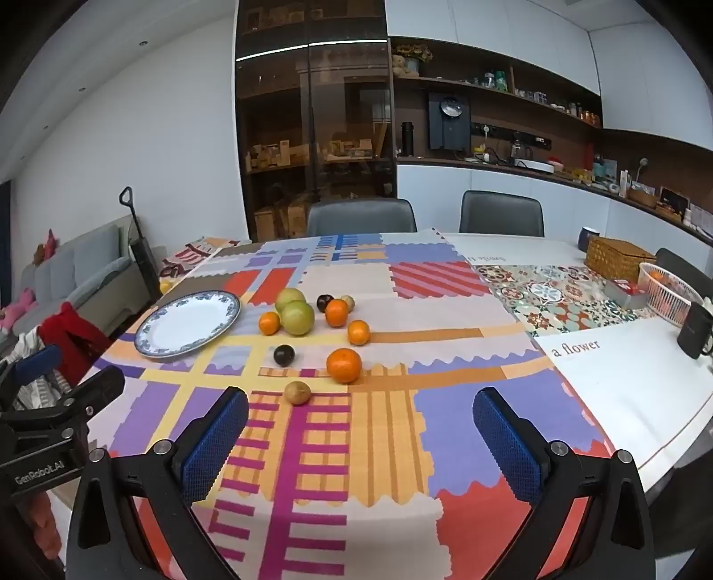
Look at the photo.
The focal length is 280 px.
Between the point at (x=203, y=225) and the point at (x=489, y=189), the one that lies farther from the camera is the point at (x=203, y=225).
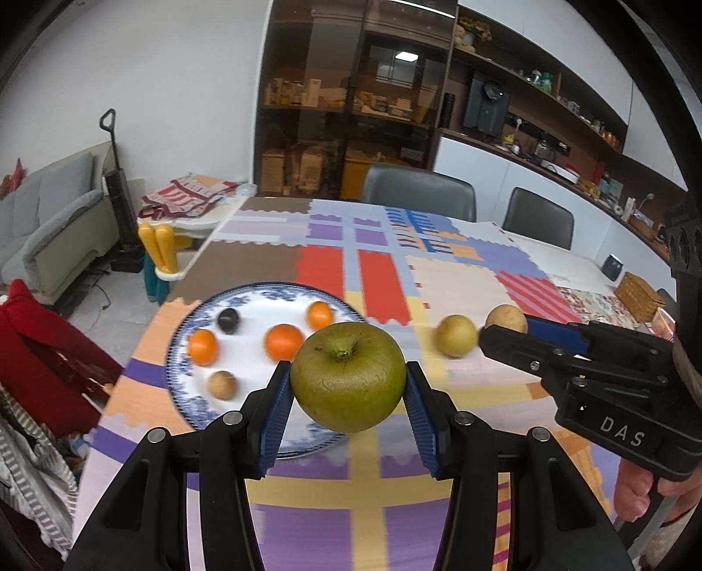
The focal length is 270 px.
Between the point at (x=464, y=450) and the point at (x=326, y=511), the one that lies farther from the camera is the point at (x=326, y=511).
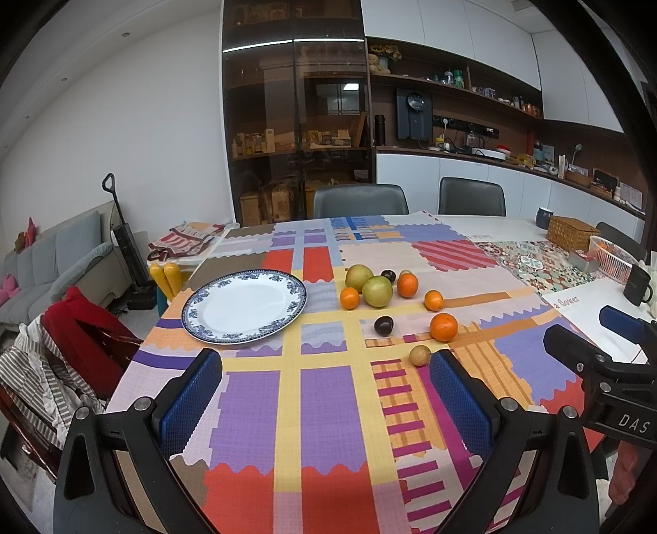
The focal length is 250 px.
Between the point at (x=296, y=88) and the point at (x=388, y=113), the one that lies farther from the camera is the point at (x=388, y=113).
